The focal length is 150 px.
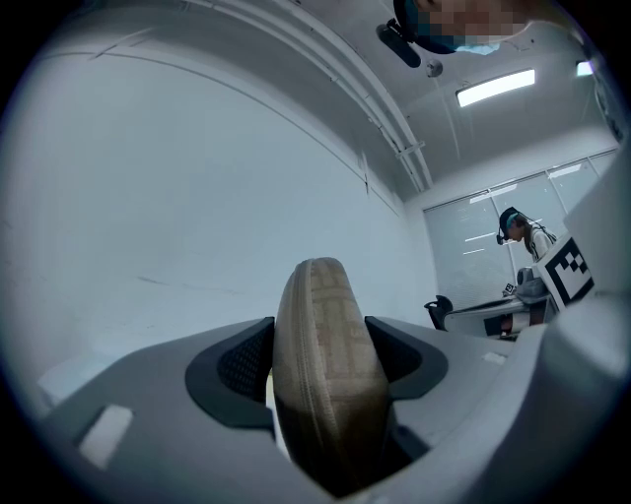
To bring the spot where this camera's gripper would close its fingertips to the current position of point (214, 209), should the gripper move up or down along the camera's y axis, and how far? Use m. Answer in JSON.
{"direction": "up", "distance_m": 0.195}

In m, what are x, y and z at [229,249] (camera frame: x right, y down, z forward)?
(-0.291, -0.002, 0.457)

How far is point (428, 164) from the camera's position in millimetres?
1909

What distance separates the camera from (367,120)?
171.0cm

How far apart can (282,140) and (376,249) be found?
1.000 metres

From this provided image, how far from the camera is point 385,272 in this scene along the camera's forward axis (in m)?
1.184

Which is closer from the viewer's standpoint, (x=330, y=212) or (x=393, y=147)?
(x=330, y=212)

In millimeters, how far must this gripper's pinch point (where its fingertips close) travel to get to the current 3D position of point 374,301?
998

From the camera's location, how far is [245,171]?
54.0 cm

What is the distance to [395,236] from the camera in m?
1.546

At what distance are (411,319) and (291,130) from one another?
2140mm

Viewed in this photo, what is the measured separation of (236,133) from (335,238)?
0.735 m

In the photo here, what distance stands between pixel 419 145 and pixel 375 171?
606 millimetres

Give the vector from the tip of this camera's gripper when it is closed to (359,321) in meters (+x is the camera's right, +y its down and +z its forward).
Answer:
(0.021, -0.006, -0.018)

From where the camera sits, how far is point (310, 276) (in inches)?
4.29

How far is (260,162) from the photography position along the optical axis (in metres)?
0.597

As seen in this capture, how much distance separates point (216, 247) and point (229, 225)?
8.9 cm

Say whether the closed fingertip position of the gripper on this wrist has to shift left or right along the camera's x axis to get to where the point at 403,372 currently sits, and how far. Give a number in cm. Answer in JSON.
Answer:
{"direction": "right", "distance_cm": 4.2}

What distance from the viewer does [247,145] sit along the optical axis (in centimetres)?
56.6

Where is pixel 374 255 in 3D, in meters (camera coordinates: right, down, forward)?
(0.441, 0.040, 1.093)

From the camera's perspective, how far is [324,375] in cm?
6.4

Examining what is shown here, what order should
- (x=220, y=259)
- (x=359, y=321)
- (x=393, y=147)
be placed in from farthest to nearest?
(x=393, y=147) → (x=220, y=259) → (x=359, y=321)

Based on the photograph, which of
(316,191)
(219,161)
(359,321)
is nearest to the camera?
(359,321)

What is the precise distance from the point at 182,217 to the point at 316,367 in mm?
544

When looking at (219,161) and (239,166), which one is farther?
(239,166)

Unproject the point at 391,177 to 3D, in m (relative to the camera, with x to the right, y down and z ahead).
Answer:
(1.224, -1.180, 2.125)

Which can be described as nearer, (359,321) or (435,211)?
(359,321)
